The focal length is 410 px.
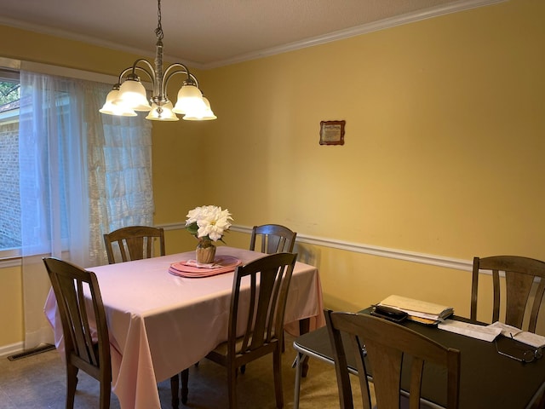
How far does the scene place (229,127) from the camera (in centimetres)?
389

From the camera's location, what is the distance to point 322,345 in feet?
5.03

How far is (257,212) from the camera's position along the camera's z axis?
3707 mm

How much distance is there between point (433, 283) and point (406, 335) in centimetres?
172

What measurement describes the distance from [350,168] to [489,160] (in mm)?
937

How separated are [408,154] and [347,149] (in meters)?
0.48

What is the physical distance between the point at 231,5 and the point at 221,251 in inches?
63.6

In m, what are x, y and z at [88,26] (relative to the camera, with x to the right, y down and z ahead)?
(-1.32, -1.27, 2.91)

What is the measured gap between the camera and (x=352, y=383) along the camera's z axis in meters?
2.60

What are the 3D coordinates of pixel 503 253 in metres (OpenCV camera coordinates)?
(1.36, 0.29, 2.38)

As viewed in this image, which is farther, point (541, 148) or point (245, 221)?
point (245, 221)

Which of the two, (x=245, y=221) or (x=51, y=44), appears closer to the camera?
(x=51, y=44)

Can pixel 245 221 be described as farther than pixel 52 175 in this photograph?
Yes

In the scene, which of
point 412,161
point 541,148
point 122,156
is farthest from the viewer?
point 122,156

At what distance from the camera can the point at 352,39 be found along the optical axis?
2.95m

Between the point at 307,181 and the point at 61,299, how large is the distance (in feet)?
6.49

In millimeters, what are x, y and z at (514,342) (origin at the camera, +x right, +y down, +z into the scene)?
(925, 529, 1550)

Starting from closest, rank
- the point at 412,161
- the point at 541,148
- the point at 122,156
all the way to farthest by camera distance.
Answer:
the point at 541,148 < the point at 412,161 < the point at 122,156

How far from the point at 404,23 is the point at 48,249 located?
3.01 metres

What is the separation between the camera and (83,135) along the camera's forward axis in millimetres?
3160

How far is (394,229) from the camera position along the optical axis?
281 centimetres

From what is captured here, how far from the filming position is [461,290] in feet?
8.33

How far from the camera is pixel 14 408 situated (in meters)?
2.29
